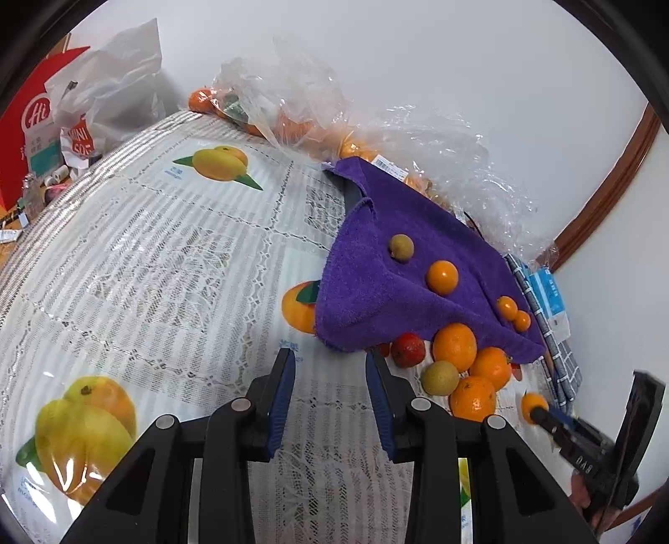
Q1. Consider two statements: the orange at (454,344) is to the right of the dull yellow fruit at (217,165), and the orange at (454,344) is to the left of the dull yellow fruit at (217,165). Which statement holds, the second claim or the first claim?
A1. the first claim

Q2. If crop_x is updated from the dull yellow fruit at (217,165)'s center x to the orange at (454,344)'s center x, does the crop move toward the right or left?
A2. right

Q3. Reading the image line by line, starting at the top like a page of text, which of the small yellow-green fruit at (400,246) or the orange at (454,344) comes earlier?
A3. the small yellow-green fruit

